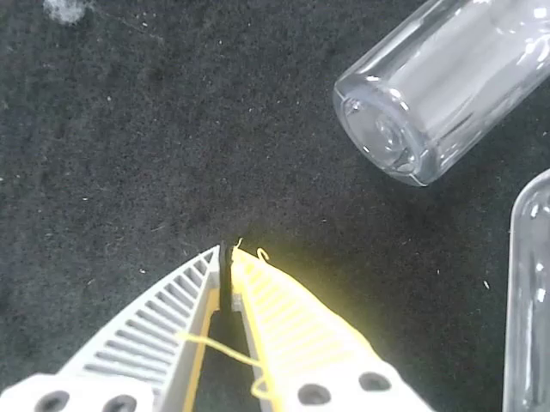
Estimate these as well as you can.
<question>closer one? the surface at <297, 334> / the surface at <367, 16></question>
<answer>the surface at <297, 334></answer>
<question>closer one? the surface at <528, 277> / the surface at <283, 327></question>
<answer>the surface at <283, 327></answer>
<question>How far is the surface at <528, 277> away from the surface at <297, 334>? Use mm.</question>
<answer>103 mm</answer>
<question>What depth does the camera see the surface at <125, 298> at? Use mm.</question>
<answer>133 mm</answer>
